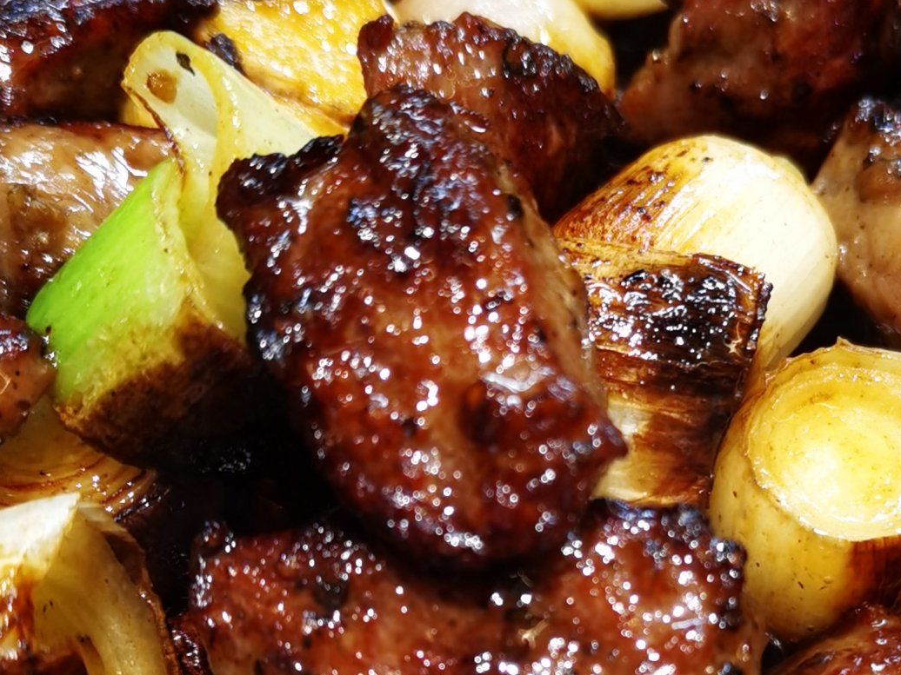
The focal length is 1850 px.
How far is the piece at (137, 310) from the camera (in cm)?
20.2
